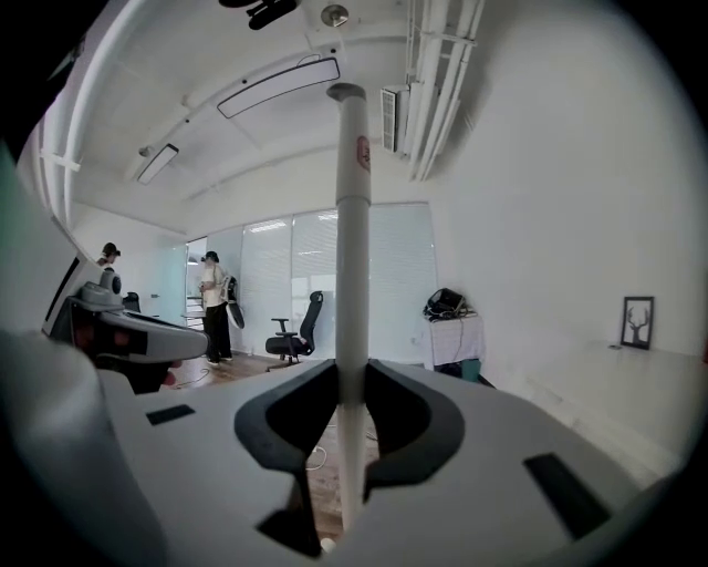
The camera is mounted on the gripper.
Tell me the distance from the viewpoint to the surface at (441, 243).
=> 217cm
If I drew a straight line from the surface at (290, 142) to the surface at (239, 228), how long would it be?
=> 181cm
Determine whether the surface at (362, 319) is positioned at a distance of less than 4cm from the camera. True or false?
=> false
